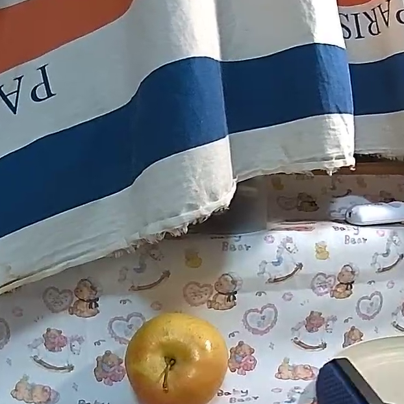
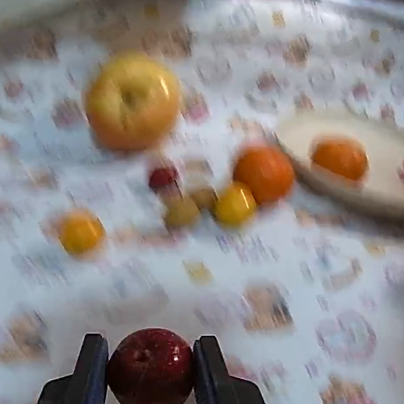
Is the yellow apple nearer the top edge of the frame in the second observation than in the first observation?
yes
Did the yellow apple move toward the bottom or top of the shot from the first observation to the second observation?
top
